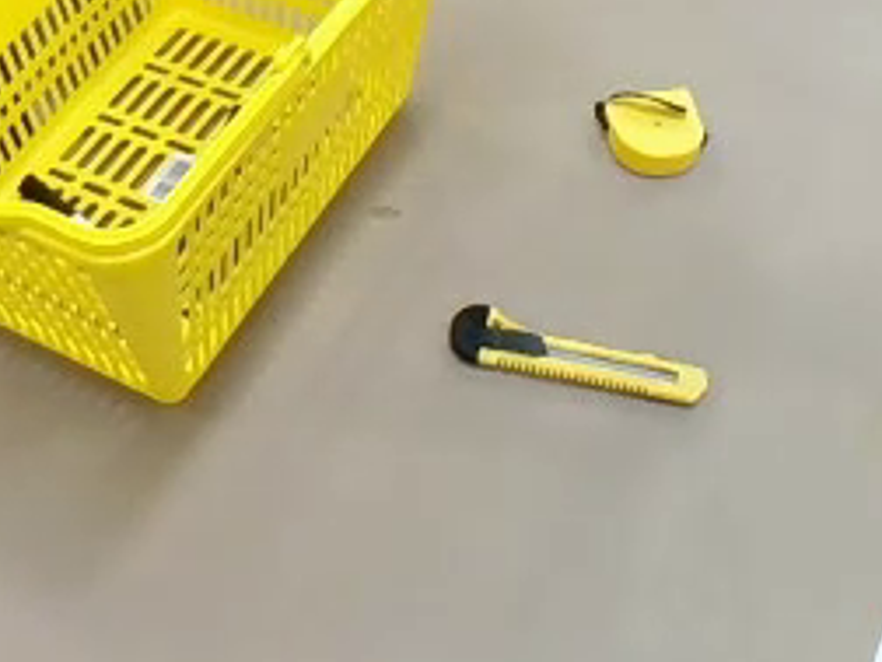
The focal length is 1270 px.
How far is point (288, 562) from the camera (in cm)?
63.8
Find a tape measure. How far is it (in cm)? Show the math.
Location: (652, 127)
Edge pixels: (603, 133), (705, 133)
Apparent span = 705 - 603 = 102 px
Real span ≈ 6.5 cm
Distance = focal length · real span / apparent span = 1270 · 6.5 / 102 = 80.9 cm
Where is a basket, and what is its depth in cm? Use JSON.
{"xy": [138, 54], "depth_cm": 81.0}
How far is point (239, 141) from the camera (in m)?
0.543
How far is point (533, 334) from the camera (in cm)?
69.9
